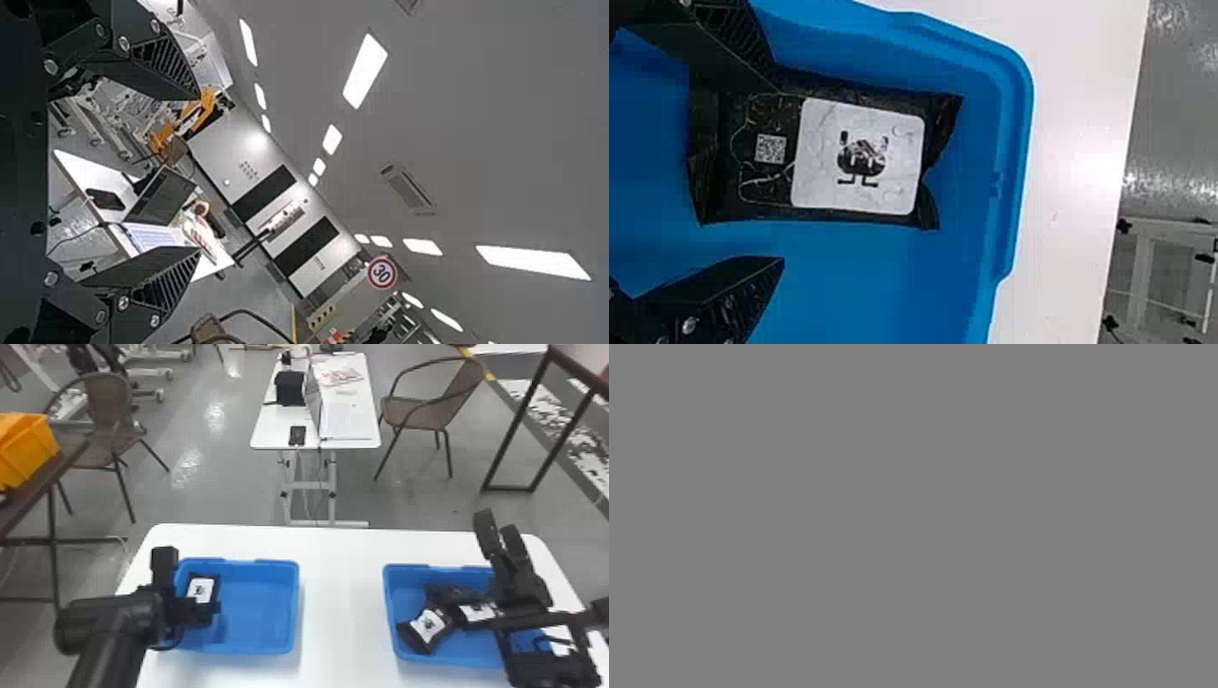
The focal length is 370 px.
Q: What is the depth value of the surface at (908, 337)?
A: roughly 24.4 cm
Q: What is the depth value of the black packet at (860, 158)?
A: roughly 19.9 cm
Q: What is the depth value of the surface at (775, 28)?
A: roughly 15.1 cm
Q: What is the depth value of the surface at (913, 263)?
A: roughly 24.9 cm
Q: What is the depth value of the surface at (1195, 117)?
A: roughly 168.4 cm
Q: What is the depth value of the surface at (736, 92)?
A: roughly 17.3 cm
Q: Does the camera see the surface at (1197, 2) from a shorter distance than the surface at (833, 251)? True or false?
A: false
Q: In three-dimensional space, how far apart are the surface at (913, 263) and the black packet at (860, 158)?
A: roughly 8.9 cm
